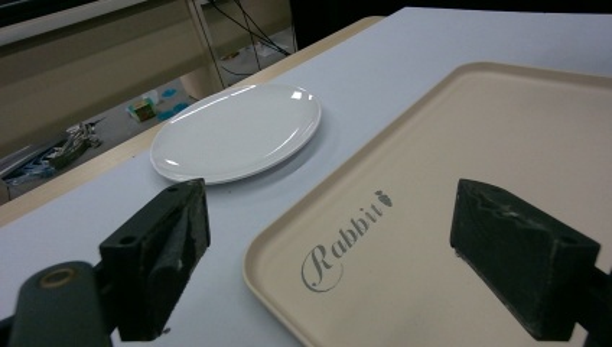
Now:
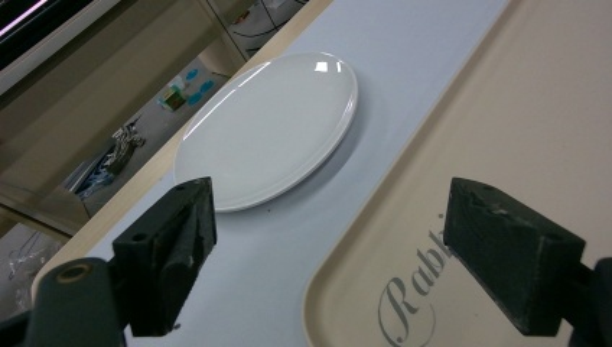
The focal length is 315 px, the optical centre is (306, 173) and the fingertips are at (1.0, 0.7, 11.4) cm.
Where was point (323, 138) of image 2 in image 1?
[286, 145]
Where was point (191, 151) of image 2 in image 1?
[169, 138]
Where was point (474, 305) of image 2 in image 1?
[372, 266]
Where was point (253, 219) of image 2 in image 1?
[214, 196]
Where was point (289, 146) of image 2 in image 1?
[257, 147]
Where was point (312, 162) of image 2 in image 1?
[274, 158]
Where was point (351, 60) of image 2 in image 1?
[319, 97]
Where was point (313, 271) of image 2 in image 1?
[254, 235]
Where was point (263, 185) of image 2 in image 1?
[228, 172]
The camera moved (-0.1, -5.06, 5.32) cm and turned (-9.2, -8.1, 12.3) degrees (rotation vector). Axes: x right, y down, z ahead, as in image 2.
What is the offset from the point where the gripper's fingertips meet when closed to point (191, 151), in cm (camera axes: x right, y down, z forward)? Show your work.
Same point in image 1: (169, 138)
Lens distortion: small
Corrected for the turn = (169, 138) rotated by (9.2, 8.1, -12.3) degrees = (207, 114)
Disparity in y = 114 − 151 = -37 px
Pixels from centre = 114 − 173 = -59 px
Depth = (focal length × move down − pixels from centre × move ahead) / disparity = (315 × (-5.06) − (-59) × 5.32) / (-37) = (-1593.9 − (-313.88)) / (-37) = -1280.02 / (-37) = 34.6 cm
Right of the camera = (x − centre x) × depth / focal length = (191 − 306) × 34.6 / 315 = -12.6 cm
Down from the camera = (y − centre y) × depth / focal length = (151 − 173) × 34.6 / 315 = -2.4 cm
From the fingertips = (right, down, depth) − fingertips = (-12.6, -2.4, 34.6) − (1.0, 0.7, 11.4) = (-13.6, -3.1, 23.2) cm
Between the fingers? no
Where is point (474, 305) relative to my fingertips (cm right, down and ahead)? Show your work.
Same point in image 1: (372, 266)
Lens distortion: small
Corrected for the turn = (372, 266) rotated by (9.2, 8.1, -12.3) degrees = (431, 195)
Disparity in y = 195 − 305 = -110 px
Pixels from centre = 195 − 173 = 22 px
Depth = (focal length × move down − pixels from centre × move ahead) / disparity = (315 × (-5.06) − 22 × 5.32) / (-110) = (-1593.9 − 117.04) / (-110) = -1710.94 / (-110) = 15.6 cm
Right of the camera ≈ 8.5 cm
Down from the camera ≈ 6.6 cm
From the fingertips = (right, down, depth) − fingertips = (8.5, 6.6, 15.6) − (1.0, 0.7, 11.4) = (7.5, 5.9, 4.2) cm
Between the fingers? no
